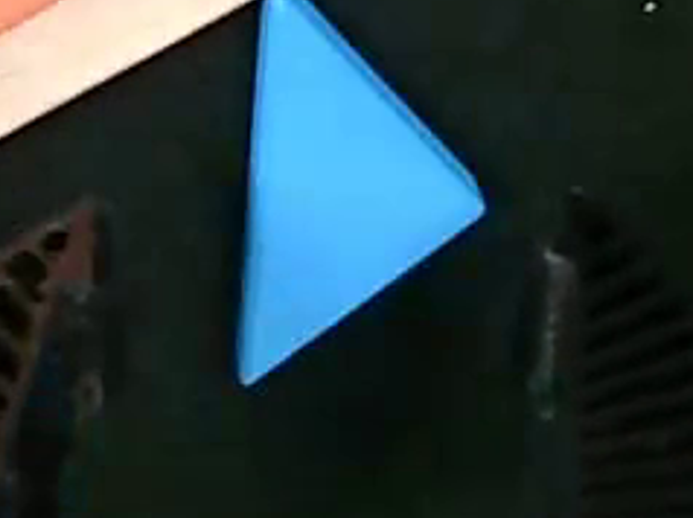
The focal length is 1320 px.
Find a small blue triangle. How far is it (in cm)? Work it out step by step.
Pixel: (356, 193)
Endpoints: (252, 183), (482, 198)
Span in the image = √((482 − 252)² + (198 − 183)²) = 230 px
True span ≈ 2.5 cm
Depth = focal length × true span ÷ span in the image = 1320 × 2.5 ÷ 230 = 14.3 cm
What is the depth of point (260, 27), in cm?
13.9
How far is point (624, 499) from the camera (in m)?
0.090
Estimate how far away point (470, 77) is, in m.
0.143
